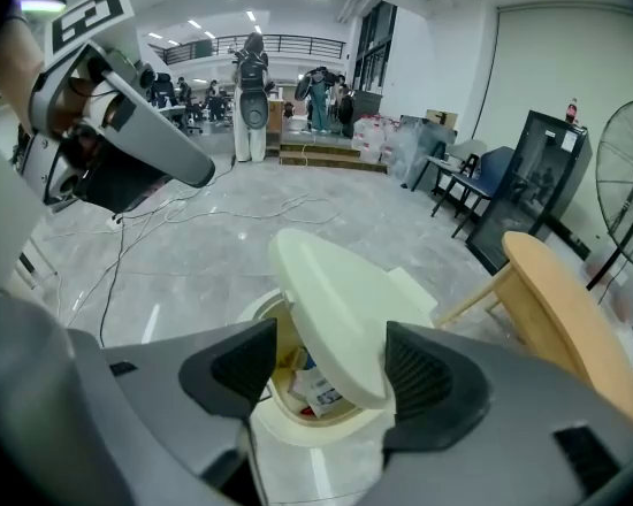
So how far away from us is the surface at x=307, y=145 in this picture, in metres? 2.125 metres
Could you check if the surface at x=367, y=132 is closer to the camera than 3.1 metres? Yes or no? yes
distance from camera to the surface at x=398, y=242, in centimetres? 103.5 centimetres
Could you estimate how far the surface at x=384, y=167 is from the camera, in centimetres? 210.9 centimetres
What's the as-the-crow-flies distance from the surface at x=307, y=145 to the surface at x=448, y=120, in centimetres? 184.3 centimetres
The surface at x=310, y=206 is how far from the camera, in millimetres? 1264 millimetres
